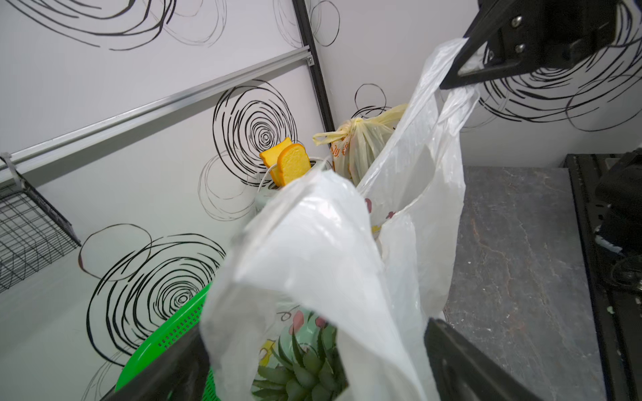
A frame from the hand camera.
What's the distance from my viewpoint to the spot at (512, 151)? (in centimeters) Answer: It's roughly 65.4 centimeters from the lens.
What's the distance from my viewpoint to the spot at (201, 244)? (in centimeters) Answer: 62.1 centimeters from the camera.
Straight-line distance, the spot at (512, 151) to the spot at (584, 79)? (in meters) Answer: Roughly 0.196 meters.
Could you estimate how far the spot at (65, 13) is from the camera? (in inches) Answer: Estimated at 15.3 inches.
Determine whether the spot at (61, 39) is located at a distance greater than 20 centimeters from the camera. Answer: yes
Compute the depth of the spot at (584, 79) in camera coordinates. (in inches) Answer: Maybe 20.1 inches.
